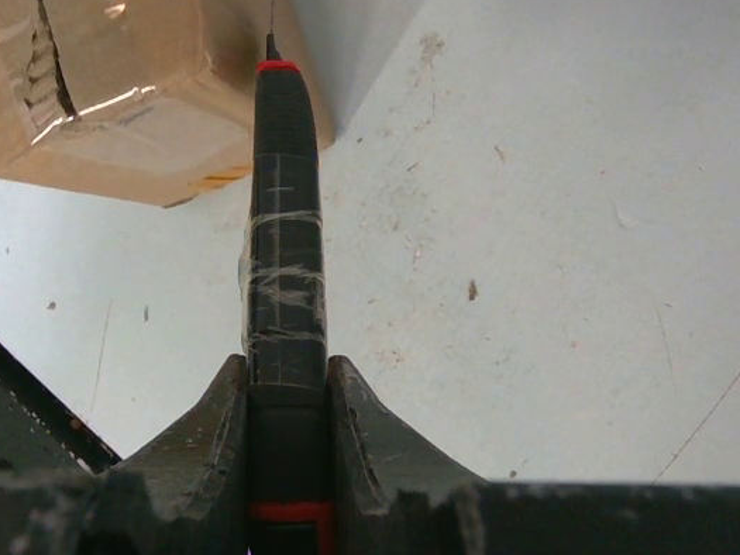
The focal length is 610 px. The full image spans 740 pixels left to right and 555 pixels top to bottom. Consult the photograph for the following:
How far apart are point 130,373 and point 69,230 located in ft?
0.30

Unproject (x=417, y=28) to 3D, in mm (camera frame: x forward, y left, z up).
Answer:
(275, -20, 109)

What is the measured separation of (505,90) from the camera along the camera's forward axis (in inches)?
10.45

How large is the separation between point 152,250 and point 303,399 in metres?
0.23

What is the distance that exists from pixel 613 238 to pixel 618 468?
0.09 m

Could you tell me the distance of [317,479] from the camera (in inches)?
4.27

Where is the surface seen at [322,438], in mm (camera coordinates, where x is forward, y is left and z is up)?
(113, 9, -30)

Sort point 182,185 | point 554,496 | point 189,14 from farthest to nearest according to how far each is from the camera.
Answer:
point 182,185 → point 189,14 → point 554,496

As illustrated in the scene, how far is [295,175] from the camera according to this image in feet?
0.48

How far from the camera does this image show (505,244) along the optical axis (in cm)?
26.7

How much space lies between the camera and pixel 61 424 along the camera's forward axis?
34.2 centimetres

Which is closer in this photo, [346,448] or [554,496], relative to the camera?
[554,496]

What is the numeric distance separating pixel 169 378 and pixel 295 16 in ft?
0.64

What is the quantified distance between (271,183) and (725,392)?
0.655ft

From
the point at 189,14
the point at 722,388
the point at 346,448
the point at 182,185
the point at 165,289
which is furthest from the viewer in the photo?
the point at 165,289

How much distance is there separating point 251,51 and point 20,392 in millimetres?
271

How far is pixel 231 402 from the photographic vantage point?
0.11m

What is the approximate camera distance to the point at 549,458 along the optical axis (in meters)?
0.27

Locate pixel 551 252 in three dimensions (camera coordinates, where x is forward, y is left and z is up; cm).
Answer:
(26.2, -7.4, 1.0)

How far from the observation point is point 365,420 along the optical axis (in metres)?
0.10

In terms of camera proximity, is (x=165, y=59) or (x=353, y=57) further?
(x=353, y=57)

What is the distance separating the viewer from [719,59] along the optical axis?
0.24 metres

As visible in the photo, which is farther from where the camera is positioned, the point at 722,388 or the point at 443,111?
the point at 443,111
